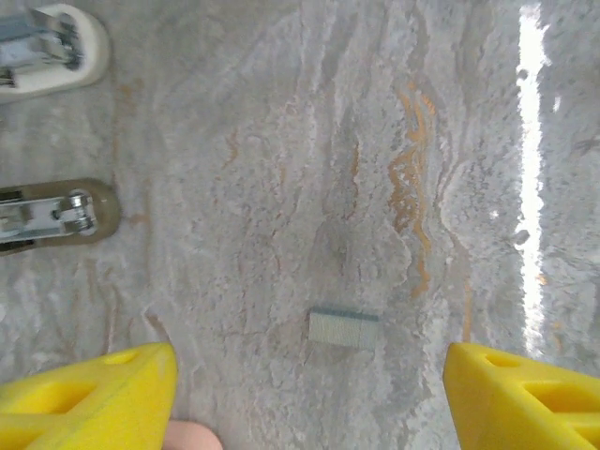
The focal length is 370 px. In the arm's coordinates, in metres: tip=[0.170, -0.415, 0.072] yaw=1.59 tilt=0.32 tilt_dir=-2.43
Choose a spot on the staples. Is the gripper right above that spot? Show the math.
Staples: at (344, 328)
Where the gripper would land: (338, 286)
Gap right in the image ≈ 0.003 m
Gap up in the image ≈ -0.016 m
Image right, in the arm's axes = (cos(yaw), sin(yaw)) = (cos(1.59), sin(1.59)) = (-0.019, 1.000)
Image up, in the arm's axes = (-sin(yaw), cos(yaw)) = (-1.000, -0.019)
Move = gap right × image right + gap up × image up = 0.003 × (-0.019, 1.000) + (-0.016) × (-1.000, -0.019) = (0.016, 0.003) m
Target = tip + move = (0.170, -0.415) + (0.016, 0.003) = (0.186, -0.412) m
Distance to move = √(0.016² + 0.003²) = 0.016 m
Lined up (within 0.02 m)? 0.016 < 0.02, so yes
